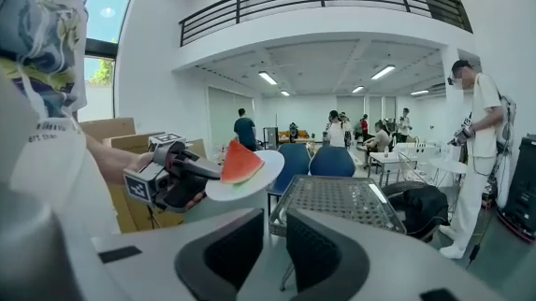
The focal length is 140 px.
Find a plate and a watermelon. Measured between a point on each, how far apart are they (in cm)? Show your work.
Plate: pixel (264, 173), depth ~ 23.0 cm
Watermelon: pixel (240, 162), depth ~ 23.4 cm
Gap across the image ~ 4.4 cm
Depth gap = 23.4 - 23.0 = 0.4 cm
Total distance = sqrt(gap across the image**2 + depth gap**2) = sqrt(4.4**2 + 0.4**2) = 4.4 cm
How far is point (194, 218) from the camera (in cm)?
151.5
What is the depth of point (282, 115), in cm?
604.5
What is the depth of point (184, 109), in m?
2.981
